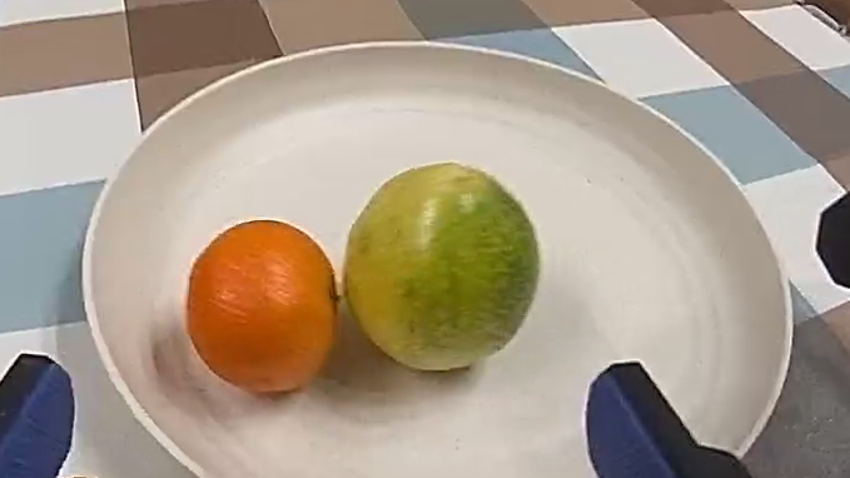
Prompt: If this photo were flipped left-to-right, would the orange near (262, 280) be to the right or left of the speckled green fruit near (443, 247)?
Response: Right

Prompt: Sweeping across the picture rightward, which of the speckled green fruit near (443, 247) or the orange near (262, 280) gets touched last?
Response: The speckled green fruit

